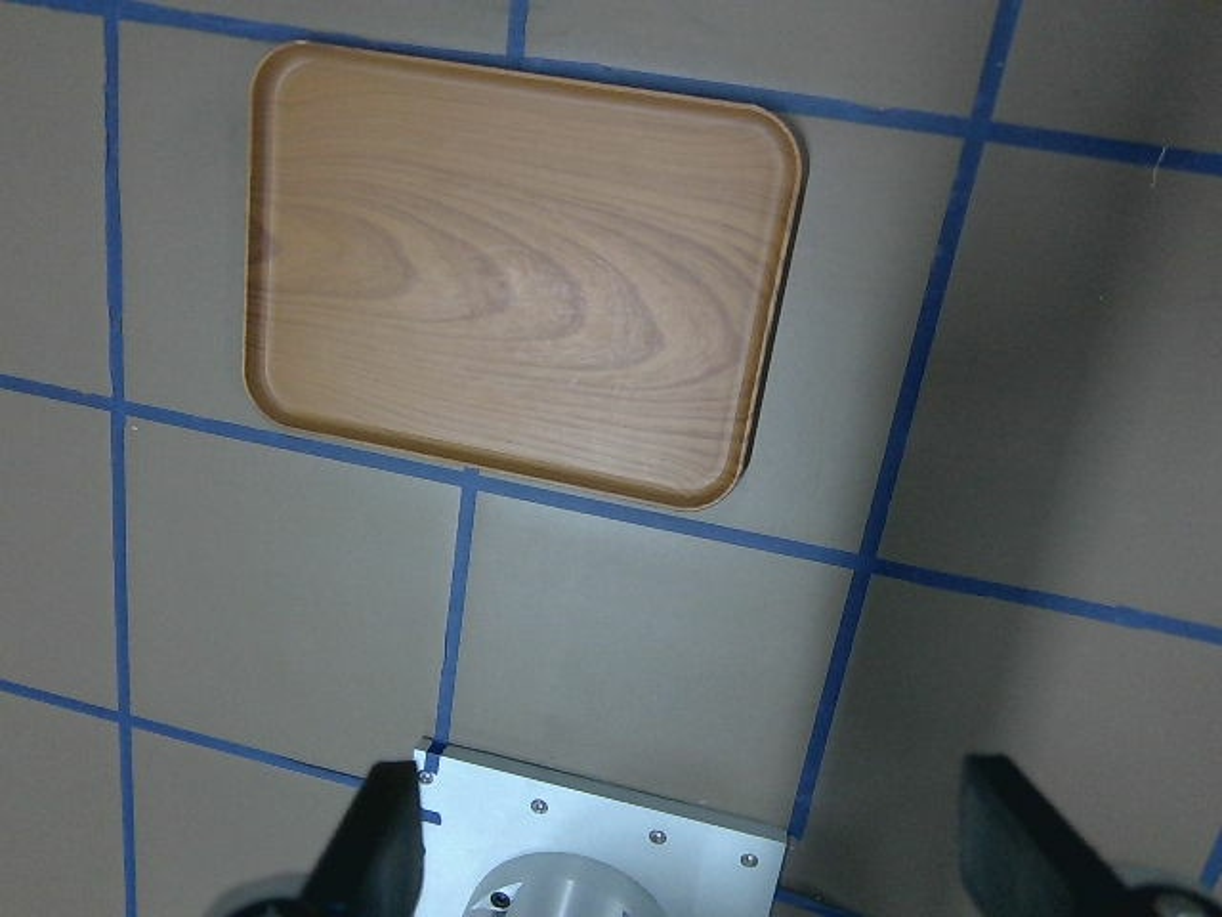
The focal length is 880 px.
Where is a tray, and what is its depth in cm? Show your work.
Position in the image: (516, 272)
Edge pixels: (248, 229), (774, 317)
Apparent span = √((774 - 248)² + (317 - 229)²) = 533 px
Real span ≈ 31.0 cm
Depth = focal length × real span / apparent span = 880 × 31.0 / 533 = 51.2 cm
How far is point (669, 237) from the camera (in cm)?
47.8
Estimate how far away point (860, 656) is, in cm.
52.5
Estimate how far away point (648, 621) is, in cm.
54.5
